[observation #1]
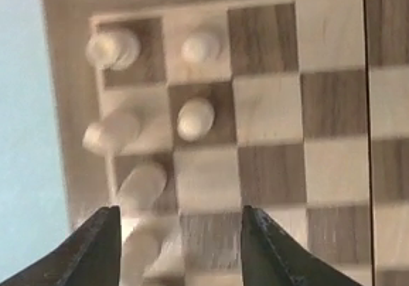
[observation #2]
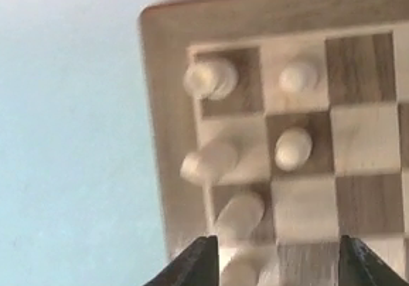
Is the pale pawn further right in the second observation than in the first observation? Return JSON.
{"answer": "yes"}

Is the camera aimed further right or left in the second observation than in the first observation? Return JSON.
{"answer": "left"}

